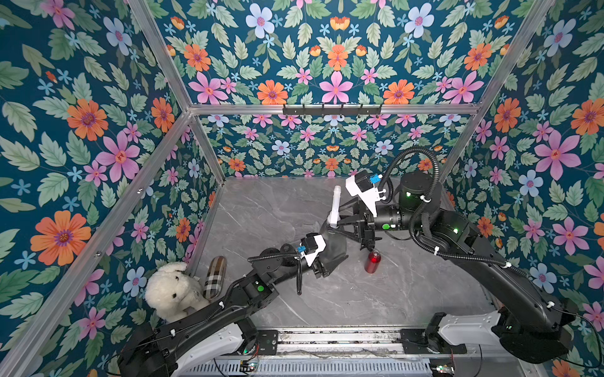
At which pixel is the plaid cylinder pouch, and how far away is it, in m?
(215, 276), 0.867 m
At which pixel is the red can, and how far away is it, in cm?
(371, 264), 87.3 cm
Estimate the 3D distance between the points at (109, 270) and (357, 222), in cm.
68.4
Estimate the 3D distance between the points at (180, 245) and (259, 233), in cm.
31.1
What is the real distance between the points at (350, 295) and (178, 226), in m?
0.729
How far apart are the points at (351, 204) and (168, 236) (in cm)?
74.0
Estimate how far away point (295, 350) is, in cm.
73.6
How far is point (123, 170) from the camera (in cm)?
66.5
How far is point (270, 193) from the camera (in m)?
1.171
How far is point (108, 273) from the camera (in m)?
0.624
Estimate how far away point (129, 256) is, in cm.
69.5
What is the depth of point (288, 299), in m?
0.850
